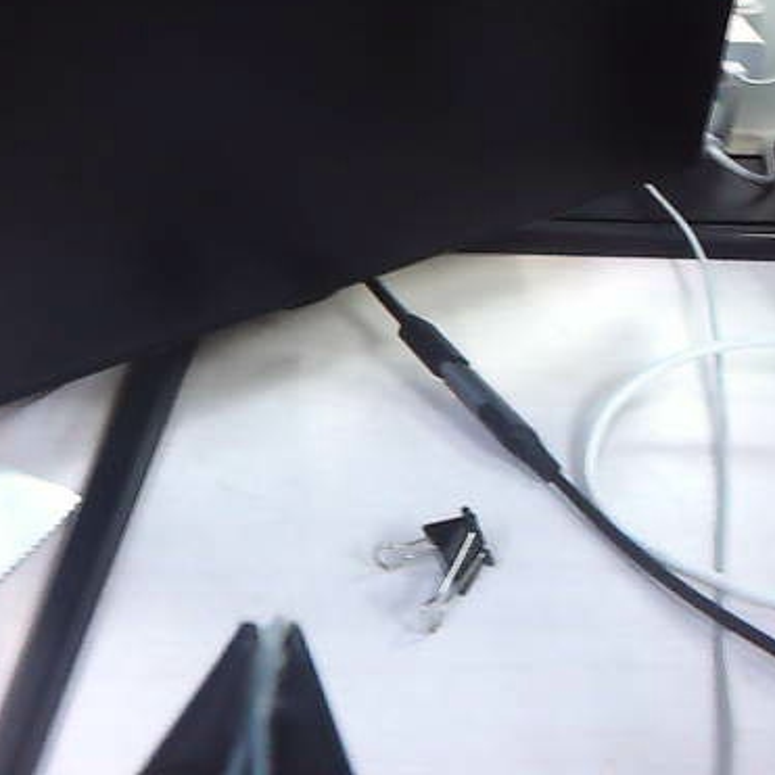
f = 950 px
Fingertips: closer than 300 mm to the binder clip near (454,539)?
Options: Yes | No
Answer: Yes
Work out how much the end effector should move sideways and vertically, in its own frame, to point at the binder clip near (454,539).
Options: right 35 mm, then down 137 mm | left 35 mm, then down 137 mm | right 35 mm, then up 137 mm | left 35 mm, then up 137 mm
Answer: right 35 mm, then down 137 mm
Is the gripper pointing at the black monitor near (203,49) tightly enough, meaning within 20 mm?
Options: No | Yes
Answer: No
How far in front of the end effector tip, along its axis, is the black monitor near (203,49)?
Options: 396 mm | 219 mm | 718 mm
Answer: 219 mm
